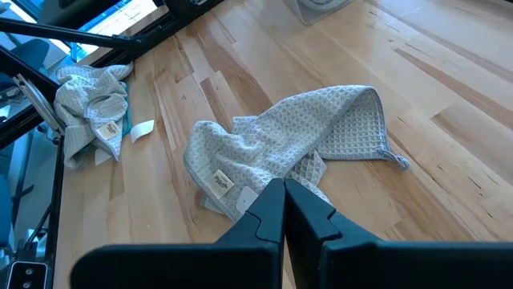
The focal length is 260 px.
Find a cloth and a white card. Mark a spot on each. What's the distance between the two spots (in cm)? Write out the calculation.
Cloth: pixel (325, 124), depth ≈ 31.5 cm
White card: pixel (143, 128), depth ≈ 46.5 cm
Difference across the image ≈ 29.1 cm
Depth difference = 46.5 - 31.5 = 15.0 cm
Distance = √(difference across the image² + depth difference²) = √(29.1² + 15.0²) = 32.7 cm
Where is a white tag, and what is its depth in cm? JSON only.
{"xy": [248, 193], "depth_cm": 27.7}
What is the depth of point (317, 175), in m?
0.295
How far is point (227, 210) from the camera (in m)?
0.289
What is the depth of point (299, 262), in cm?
8.0
